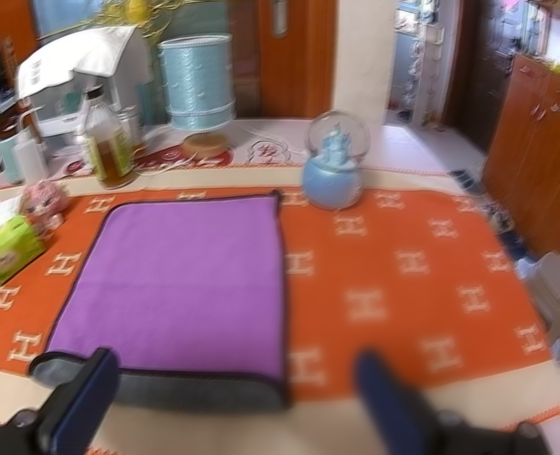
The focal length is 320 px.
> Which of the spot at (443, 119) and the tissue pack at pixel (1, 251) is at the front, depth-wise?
The tissue pack at pixel (1, 251).
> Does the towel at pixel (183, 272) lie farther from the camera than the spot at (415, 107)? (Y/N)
N.
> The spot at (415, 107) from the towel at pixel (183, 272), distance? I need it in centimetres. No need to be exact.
~310 cm.
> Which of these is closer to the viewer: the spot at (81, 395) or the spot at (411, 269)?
The spot at (81, 395).
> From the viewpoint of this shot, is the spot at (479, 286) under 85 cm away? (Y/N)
Y.
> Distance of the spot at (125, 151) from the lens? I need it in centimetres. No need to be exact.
~53 cm.
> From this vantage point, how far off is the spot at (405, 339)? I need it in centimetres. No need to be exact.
~35 cm.
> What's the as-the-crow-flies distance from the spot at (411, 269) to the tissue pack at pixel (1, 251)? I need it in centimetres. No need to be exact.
~61 cm.
